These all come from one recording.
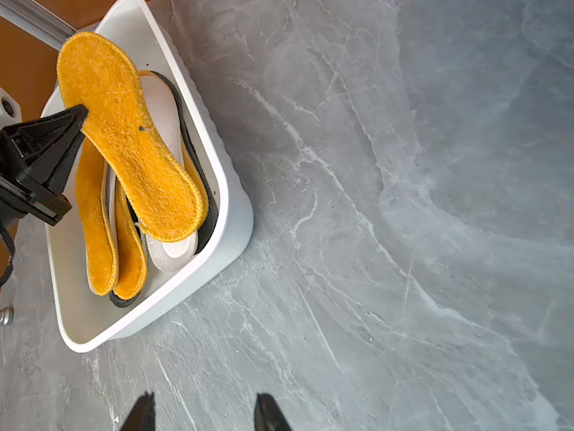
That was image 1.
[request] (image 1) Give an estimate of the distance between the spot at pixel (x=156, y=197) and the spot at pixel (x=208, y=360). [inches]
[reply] around 6.1 in
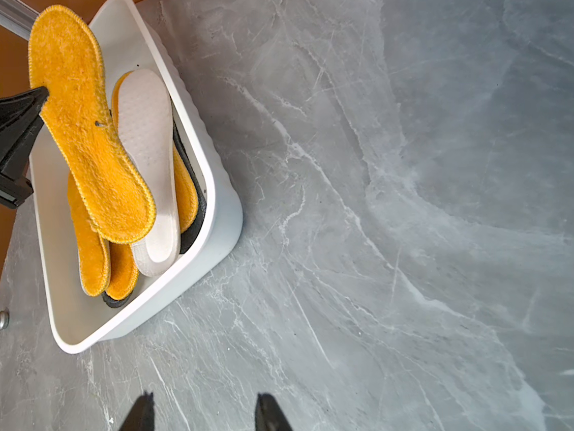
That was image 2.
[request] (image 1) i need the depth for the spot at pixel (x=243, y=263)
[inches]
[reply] around 12.8 in
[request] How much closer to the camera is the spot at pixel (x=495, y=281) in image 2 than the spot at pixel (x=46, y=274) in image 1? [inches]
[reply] 9.2 in
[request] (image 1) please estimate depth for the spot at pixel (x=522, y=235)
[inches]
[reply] around 9.8 in
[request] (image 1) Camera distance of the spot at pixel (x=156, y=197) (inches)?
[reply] around 11.7 in
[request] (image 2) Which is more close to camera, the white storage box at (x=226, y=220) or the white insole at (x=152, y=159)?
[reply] the white storage box
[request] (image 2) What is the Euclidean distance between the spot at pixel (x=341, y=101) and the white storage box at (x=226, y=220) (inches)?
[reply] around 5.4 in
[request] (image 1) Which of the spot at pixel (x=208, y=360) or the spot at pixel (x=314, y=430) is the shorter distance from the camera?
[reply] the spot at pixel (x=314, y=430)
